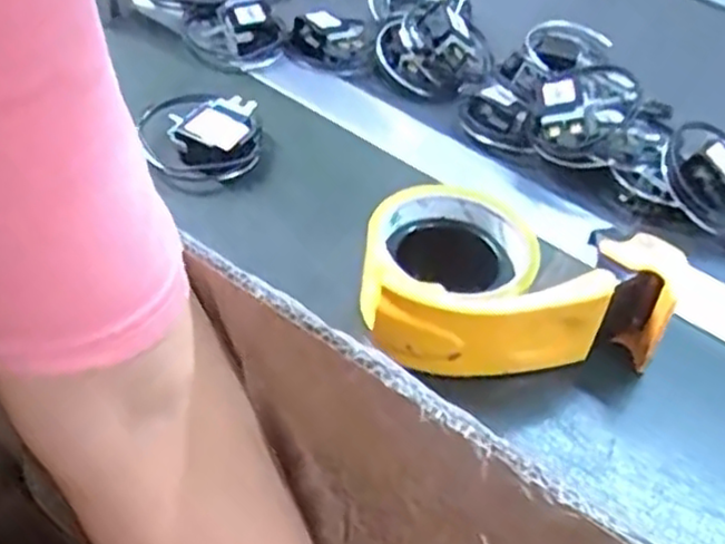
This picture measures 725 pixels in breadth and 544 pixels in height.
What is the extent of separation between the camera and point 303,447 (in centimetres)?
29.9

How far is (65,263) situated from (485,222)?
0.260 meters

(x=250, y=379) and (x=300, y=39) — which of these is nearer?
(x=250, y=379)

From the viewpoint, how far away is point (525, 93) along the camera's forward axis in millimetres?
556

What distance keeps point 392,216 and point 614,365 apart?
152 millimetres

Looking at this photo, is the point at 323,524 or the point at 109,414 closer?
the point at 109,414

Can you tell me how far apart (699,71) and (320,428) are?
0.688 m

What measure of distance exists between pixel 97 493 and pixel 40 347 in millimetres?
68

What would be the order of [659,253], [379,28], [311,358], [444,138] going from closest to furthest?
[311,358] < [659,253] < [444,138] < [379,28]

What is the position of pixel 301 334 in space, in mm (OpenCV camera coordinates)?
(-22, 22, 277)

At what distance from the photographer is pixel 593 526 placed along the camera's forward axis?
9.01 inches

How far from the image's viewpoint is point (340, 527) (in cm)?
30.4

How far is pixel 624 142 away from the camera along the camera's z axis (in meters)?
0.524

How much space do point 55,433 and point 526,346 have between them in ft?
0.761

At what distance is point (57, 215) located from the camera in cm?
23.8

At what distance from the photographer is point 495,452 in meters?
0.243

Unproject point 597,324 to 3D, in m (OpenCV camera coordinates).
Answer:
(0.125, 0.028, 0.407)

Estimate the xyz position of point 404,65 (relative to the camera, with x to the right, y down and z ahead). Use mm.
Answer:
(33, -162, 608)

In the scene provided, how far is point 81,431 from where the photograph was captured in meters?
0.283

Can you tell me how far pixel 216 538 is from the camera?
29.0cm

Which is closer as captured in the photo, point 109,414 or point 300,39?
point 109,414

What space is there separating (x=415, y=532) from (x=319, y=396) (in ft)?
0.193

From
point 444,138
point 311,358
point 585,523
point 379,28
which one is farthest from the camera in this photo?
point 379,28
